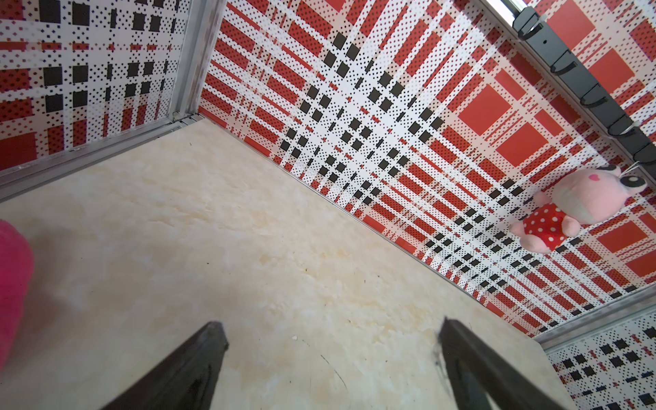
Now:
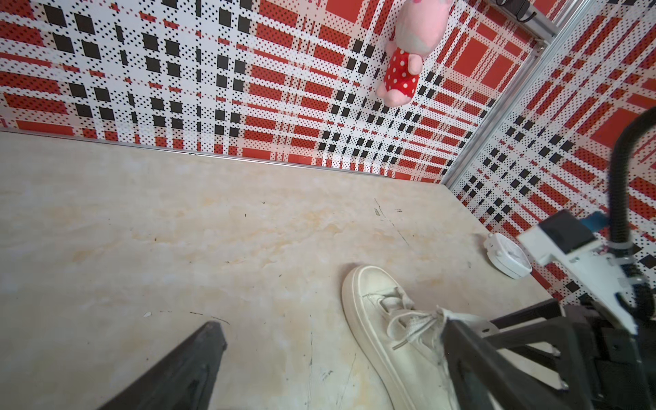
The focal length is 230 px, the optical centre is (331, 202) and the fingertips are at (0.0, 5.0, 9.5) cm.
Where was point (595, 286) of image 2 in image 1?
out of view
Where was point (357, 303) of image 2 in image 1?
out of view
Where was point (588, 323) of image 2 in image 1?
out of view
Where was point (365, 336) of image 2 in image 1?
out of view
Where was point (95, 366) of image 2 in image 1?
[260, 364]
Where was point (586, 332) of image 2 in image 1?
out of view
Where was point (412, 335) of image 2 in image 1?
out of view
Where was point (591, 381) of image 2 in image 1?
out of view
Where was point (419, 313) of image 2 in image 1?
out of view
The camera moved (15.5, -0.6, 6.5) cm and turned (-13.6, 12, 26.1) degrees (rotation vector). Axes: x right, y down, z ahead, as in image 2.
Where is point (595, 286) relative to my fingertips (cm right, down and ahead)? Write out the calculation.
Match in image 1: out of view, so can't triangulate
Depth ≈ 17.7 cm
Right of the camera ≈ 20.4 cm
Down from the camera ≈ 6.1 cm
From the fingertips = (right, down, depth) − fingertips = (20.4, 6.1, 17.7) − (0.0, 5.0, 9.5) = (20.4, 1.1, 8.2) cm
Would the fingertips close on that exact spot? no
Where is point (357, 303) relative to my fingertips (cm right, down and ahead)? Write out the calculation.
Match in image 1: out of view, so can't triangulate
Depth ≈ 31.3 cm
Right of the camera ≈ 3.6 cm
Down from the camera ≈ 12.9 cm
From the fingertips = (right, down, depth) − fingertips = (3.6, 12.9, 31.3) − (0.0, 5.0, 9.5) = (3.6, 7.9, 21.8) cm
Would the fingertips close on that exact spot? no
